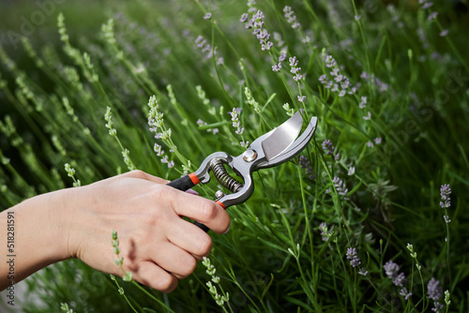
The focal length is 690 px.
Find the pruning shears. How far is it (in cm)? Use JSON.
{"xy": [250, 162], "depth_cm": 51.1}
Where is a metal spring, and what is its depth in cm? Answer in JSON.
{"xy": [224, 176], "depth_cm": 50.1}
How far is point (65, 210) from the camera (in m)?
0.484
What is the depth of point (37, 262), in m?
0.498
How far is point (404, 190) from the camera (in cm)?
67.7
